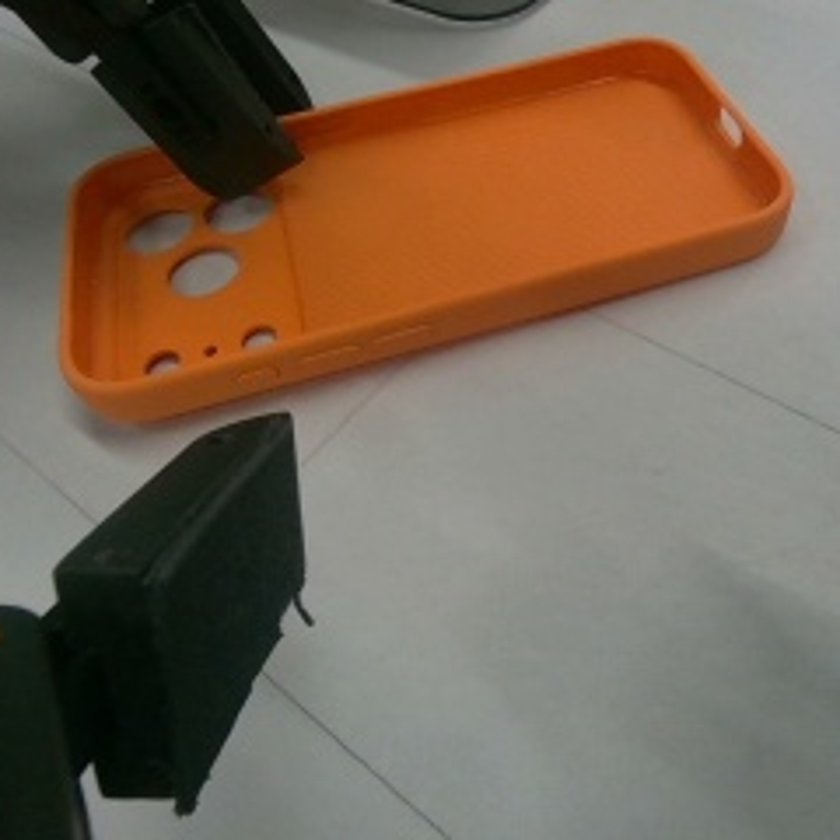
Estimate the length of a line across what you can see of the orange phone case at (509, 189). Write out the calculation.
Physical size ≈ 15.6 cm
Opposite edges: (64, 306), (752, 126)
Size in pixels = √((752 - 64)² + (306 - 126)²) = 711 px
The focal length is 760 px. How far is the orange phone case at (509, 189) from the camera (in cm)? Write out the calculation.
Distance = focal length · physical size / size in pixels = 760 · 15.6 / 711 = 16.7 cm
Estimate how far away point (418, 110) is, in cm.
19.2
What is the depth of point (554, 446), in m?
0.142
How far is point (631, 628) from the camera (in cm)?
12.2
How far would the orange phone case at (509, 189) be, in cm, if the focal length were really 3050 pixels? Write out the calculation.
Distance = focal length · physical size / size in pixels = 3050 · 15.6 / 711 = 66.9 cm
